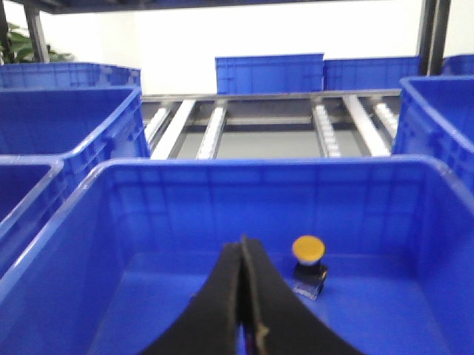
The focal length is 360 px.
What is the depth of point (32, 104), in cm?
80.5
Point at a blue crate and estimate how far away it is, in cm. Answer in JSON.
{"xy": [272, 74], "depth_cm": 145.1}
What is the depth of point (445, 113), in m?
0.74
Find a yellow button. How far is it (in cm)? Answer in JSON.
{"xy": [308, 247], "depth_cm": 43.9}
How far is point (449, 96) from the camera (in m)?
0.73
